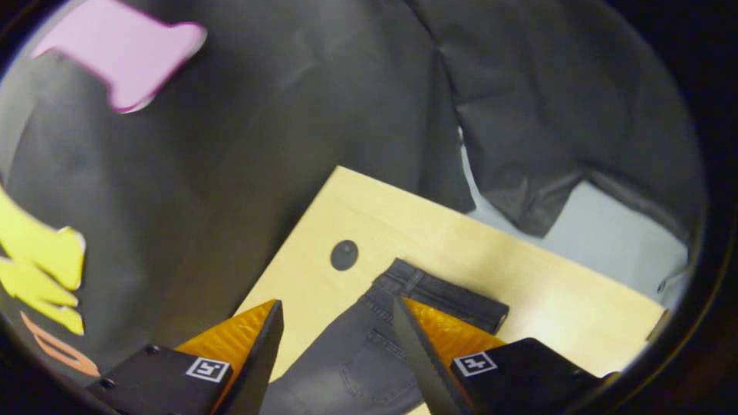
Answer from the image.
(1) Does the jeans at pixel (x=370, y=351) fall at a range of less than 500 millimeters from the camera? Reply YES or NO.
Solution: YES
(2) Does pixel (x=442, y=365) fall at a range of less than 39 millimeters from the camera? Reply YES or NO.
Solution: NO
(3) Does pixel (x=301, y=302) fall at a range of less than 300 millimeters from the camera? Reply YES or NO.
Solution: NO
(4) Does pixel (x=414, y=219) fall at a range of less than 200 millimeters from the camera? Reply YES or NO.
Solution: NO
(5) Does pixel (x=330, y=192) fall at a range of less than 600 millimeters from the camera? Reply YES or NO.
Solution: YES
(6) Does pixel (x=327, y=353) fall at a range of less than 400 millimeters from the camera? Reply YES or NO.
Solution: YES
